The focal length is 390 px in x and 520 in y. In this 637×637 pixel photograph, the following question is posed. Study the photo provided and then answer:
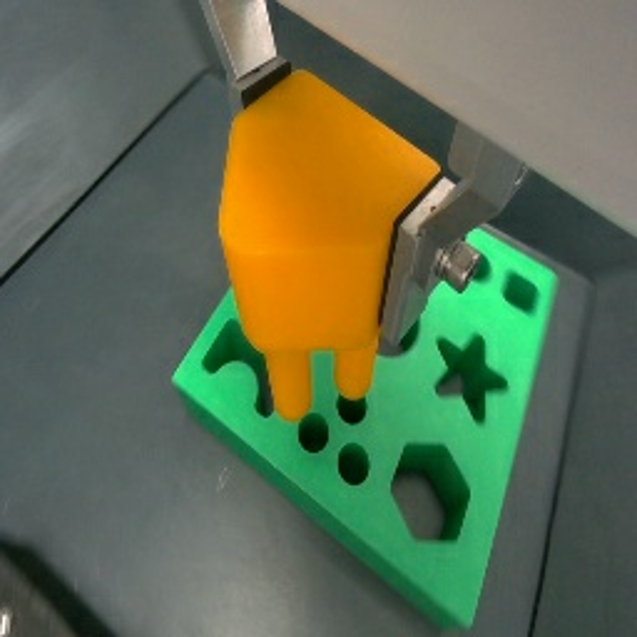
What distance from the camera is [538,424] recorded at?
32.8 cm

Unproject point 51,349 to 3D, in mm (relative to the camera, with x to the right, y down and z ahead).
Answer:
(-232, 21, 343)

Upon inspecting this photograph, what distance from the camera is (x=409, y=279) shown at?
4.42 inches

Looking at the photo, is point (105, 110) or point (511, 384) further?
point (105, 110)

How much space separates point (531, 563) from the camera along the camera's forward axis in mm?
285

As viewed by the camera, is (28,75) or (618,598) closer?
(618,598)

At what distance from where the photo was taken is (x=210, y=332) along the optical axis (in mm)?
298

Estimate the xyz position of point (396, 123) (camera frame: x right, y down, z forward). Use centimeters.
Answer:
(9.2, -15.8, 41.7)

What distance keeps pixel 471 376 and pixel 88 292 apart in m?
0.353

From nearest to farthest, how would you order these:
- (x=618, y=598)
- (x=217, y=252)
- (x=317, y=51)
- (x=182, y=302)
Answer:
(x=618, y=598) < (x=182, y=302) < (x=217, y=252) < (x=317, y=51)

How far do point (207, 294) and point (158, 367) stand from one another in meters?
0.068

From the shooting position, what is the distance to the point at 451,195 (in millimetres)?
101

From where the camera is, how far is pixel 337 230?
4.28 inches

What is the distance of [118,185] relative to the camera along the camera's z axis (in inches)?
16.75

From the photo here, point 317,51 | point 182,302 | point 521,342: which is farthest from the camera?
point 317,51

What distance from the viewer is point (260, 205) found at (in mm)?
113

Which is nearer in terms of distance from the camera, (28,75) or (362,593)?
(362,593)

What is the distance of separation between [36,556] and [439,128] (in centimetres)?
44.2

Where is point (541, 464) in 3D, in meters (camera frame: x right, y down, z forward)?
(0.188, 0.089, 0.314)

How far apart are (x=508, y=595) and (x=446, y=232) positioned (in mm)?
263

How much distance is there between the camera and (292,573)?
279 millimetres

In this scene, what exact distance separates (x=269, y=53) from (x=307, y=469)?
19.0 centimetres

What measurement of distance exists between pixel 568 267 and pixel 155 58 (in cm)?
49.9
